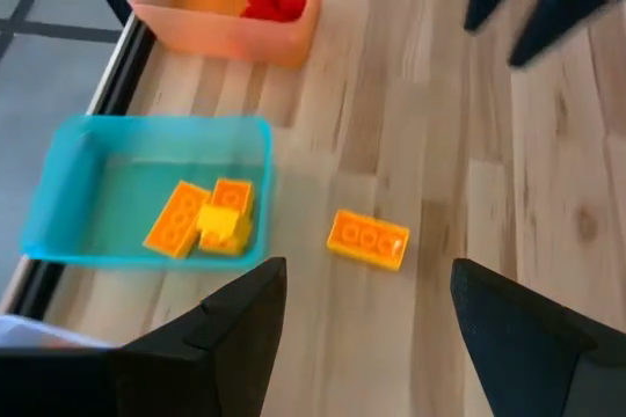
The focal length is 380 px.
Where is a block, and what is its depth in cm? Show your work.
Pixel: (366, 241)
Edge pixels: (330, 228), (404, 250)
Apparent size = √((404 − 330)² + (250 − 228)²) = 77 px
Physical size ≈ 6.7 cm
Depth = focal length × physical size ÷ apparent size = 380 × 6.7 ÷ 77 = 33.1 cm
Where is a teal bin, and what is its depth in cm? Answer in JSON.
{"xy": [48, 220], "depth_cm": 30.1}
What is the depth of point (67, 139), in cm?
32.1
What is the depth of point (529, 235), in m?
0.342
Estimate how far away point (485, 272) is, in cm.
9.4
